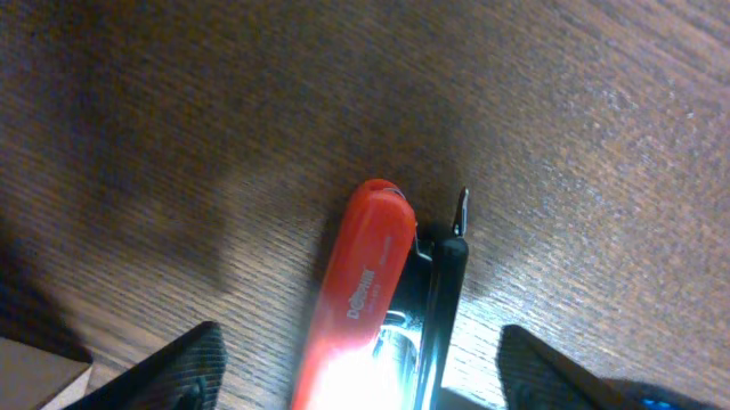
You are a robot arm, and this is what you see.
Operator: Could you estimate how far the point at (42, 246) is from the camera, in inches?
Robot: 4.3 inches
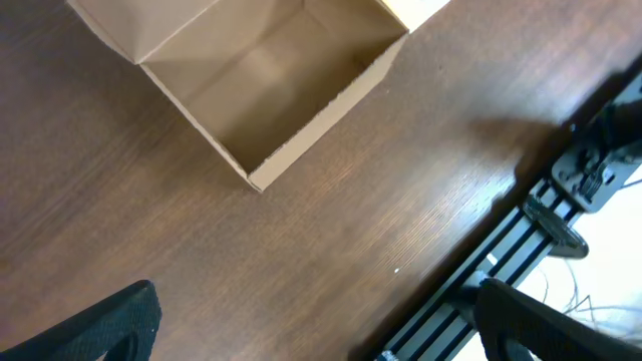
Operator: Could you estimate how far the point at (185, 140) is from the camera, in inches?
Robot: 14.2 inches
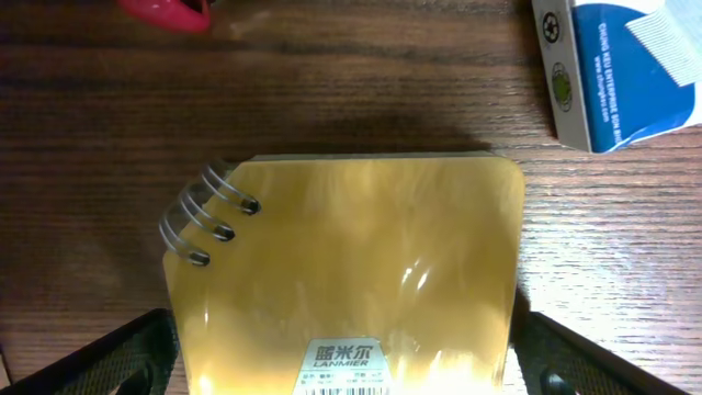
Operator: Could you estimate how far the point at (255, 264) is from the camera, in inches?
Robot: 3.0 inches
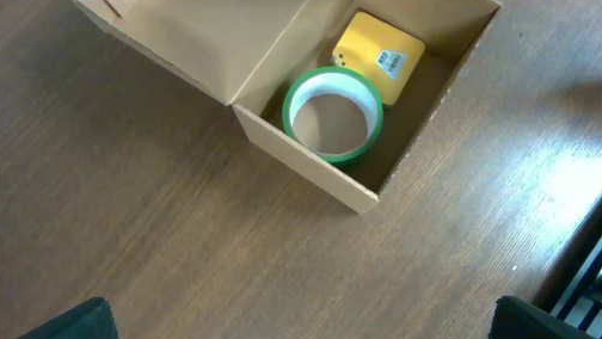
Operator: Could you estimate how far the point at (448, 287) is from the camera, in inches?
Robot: 14.2 inches
